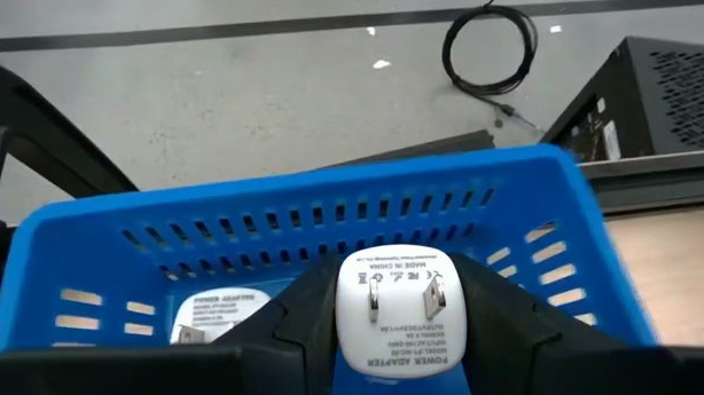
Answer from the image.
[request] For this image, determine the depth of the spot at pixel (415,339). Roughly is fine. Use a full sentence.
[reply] The range from the camera to the spot at pixel (415,339) is 82mm.
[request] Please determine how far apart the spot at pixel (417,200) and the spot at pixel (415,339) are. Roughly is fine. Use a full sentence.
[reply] The vector from the spot at pixel (417,200) to the spot at pixel (415,339) has a length of 46mm.
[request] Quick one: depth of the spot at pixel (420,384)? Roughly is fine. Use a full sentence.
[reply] Judging by eye, the spot at pixel (420,384) is 130mm from the camera.
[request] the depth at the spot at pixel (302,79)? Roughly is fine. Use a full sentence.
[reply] Relative to the camera, the spot at pixel (302,79) sits at a depth of 1264mm.
